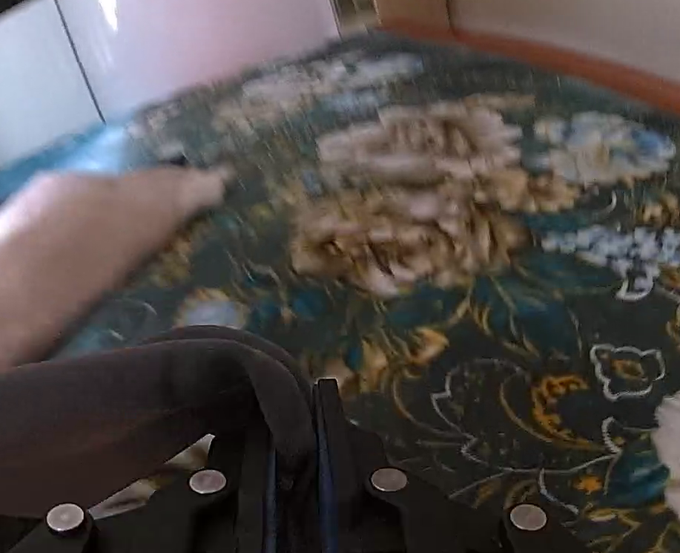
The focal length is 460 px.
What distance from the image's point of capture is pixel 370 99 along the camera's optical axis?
778 mm

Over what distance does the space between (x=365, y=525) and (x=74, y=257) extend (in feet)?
1.624

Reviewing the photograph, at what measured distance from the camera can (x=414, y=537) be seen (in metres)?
0.063

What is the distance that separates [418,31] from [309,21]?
625 mm

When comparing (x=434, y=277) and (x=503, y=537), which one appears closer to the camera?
(x=503, y=537)

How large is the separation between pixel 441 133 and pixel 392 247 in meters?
0.264

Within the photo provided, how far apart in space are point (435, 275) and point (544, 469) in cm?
19.1

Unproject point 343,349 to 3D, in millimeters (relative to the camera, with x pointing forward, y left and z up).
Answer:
(329, -3, -53)

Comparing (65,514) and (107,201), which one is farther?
(107,201)

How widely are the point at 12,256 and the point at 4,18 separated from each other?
1473 mm

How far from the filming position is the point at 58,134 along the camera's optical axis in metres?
1.501

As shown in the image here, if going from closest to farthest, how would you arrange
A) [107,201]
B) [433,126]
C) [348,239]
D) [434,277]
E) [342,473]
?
[342,473], [434,277], [348,239], [107,201], [433,126]

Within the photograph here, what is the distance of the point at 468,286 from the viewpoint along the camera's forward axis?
35.2cm

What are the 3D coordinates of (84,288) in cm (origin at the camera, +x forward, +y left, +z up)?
(44.1, 27.7, -1.3)

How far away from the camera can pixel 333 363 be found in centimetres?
32.1

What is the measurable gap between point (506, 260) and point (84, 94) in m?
1.726

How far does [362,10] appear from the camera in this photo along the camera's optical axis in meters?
3.080

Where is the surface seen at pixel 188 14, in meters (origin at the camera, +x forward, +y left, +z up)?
(1.471, 0.557, 1.016)

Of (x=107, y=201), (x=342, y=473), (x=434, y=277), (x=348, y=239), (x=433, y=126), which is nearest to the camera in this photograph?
(x=342, y=473)

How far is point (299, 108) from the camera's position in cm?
82.5

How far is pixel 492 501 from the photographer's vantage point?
0.212 meters

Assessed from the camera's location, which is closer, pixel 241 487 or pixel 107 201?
pixel 241 487

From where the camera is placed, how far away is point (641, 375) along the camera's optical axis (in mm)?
242
